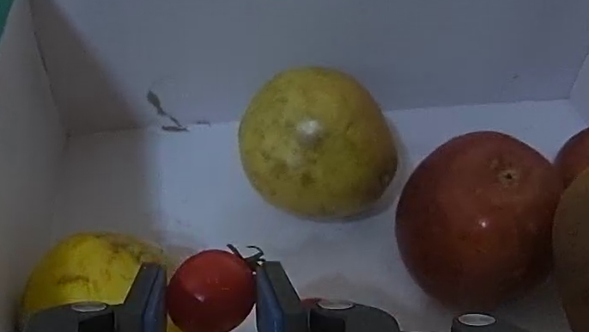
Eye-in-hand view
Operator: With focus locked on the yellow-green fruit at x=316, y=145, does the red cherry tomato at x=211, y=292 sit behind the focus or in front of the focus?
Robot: in front of the focus
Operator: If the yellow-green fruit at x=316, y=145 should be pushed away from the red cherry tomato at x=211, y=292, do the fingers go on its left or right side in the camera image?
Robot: left
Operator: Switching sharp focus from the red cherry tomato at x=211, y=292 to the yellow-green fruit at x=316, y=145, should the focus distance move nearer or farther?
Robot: farther
